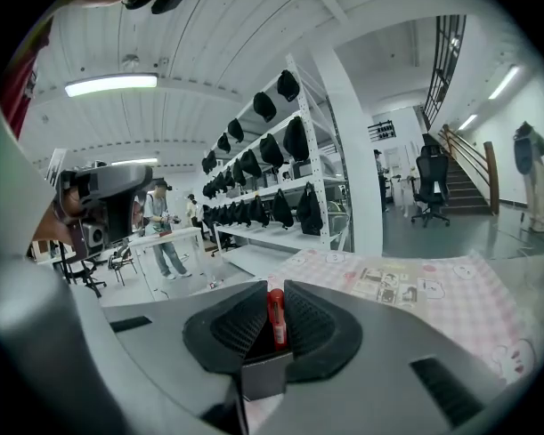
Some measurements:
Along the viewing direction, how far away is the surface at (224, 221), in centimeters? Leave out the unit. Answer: 175.1
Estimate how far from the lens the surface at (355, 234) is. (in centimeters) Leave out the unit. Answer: 102.8
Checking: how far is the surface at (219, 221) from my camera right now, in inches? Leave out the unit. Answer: 74.0
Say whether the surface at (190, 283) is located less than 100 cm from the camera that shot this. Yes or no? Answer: No
